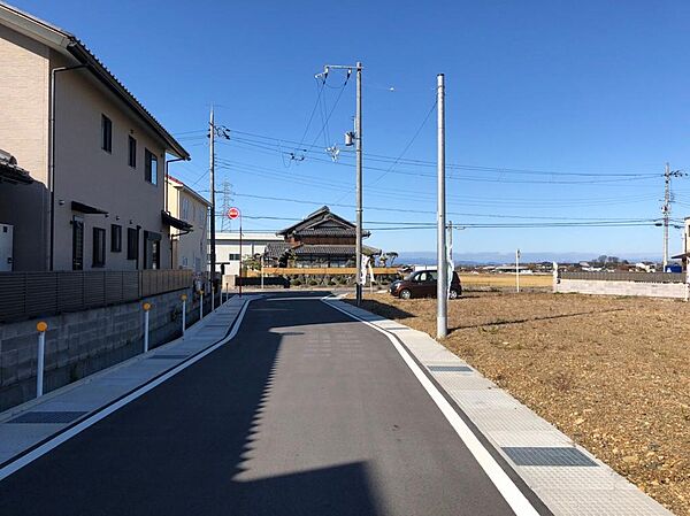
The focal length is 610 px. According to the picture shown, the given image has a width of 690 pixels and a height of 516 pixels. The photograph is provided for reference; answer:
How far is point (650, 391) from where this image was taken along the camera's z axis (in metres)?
8.72

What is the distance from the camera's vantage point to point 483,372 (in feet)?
35.4

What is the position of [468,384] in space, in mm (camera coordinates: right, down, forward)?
(1977, 2022, 9750)

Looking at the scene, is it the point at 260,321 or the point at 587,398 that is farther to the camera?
the point at 260,321

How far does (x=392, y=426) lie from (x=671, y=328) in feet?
46.2

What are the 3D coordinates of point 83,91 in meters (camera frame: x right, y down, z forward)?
(-6.44, -4.10, 15.01)

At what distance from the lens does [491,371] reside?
10758 mm

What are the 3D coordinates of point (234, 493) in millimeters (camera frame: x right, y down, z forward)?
(-882, 1874, 4848)

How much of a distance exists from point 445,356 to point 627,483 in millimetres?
7721

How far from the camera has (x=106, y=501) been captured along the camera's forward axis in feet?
15.4

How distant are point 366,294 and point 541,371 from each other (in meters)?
31.2

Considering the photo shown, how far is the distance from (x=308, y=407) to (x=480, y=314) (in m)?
15.8

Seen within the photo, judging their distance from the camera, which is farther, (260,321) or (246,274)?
(246,274)

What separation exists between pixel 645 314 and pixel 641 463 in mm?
19515

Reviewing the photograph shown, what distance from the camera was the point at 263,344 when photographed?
49.1 ft

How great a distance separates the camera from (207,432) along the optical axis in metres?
6.68

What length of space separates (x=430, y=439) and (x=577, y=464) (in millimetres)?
1489

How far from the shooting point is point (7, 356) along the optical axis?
321 inches

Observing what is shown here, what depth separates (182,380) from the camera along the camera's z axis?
9.91m

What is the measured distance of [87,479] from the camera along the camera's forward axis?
16.9 feet

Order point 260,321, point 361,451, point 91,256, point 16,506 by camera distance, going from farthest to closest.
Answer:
point 260,321 > point 91,256 > point 361,451 > point 16,506

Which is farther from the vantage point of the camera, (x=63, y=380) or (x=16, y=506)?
(x=63, y=380)

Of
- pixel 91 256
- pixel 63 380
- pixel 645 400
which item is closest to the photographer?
pixel 645 400
